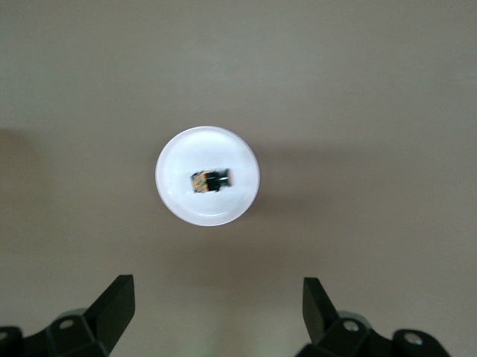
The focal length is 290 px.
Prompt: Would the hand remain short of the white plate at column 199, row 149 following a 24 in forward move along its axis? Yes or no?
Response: no

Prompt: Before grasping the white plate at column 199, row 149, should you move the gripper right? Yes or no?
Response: no

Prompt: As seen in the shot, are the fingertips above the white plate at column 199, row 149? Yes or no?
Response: no

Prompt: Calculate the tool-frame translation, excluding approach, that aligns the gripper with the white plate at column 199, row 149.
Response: 2.3 in to the left, then 2.9 in up

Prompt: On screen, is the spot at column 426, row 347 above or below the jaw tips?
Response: below

